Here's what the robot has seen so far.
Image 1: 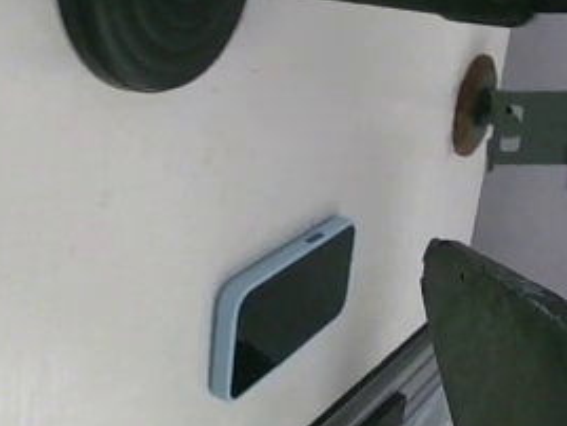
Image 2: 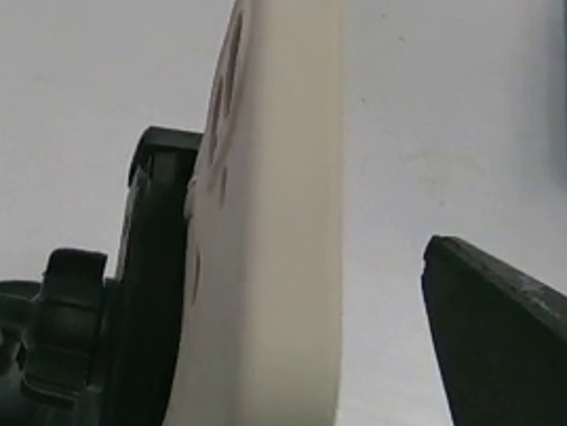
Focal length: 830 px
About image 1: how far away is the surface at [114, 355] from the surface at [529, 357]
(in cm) ~30.0 centimeters
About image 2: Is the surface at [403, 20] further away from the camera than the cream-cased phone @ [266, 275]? yes
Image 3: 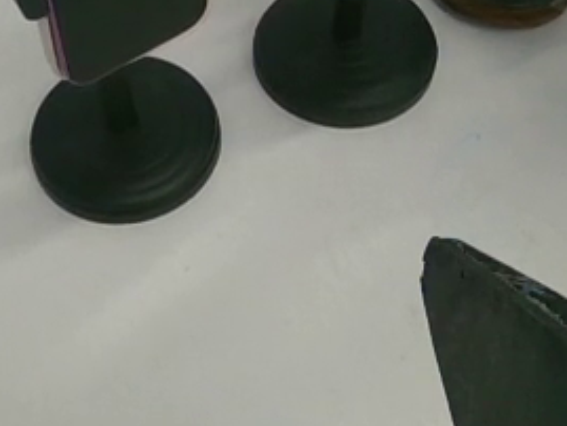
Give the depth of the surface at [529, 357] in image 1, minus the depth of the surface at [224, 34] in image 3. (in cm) -41.8 centimeters
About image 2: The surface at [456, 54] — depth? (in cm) ~47.1 centimeters
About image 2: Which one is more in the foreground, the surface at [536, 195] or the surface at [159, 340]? the surface at [159, 340]
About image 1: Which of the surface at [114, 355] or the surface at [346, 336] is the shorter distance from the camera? the surface at [114, 355]
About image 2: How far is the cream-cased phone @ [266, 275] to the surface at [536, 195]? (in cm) ~37.4 centimeters
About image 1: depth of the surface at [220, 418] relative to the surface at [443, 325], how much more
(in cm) ~35.1 centimeters
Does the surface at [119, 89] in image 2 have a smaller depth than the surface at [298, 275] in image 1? yes
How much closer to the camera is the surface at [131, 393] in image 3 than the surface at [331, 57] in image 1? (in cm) 9.0 centimeters
